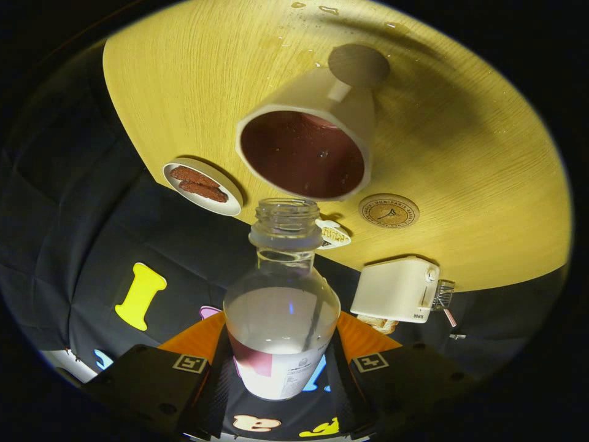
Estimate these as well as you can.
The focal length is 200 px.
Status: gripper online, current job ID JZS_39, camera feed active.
### Pick the nearer of the white boxy appliance at (x=397, y=290) and the small white plate at (x=232, y=205).
The white boxy appliance.

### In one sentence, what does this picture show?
A gripper holds a clear bottle near the open mouth of a pale faceted container with a dark reddish interior, with a wooden table and dark fabric around them.

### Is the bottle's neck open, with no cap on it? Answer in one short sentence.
Yes, the bottle has no cap on it.

### How far away does the small pale tag at (x=334, y=235) sit from the point where this was shot? Roughly is fine.
411 millimeters.

### Ranking pixel (x=178, y=316) and pixel (x=197, y=113) by distance from the camera, which comes out farther?
Pixel (x=178, y=316).

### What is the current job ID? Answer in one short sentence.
The current job ID is JZS_39.

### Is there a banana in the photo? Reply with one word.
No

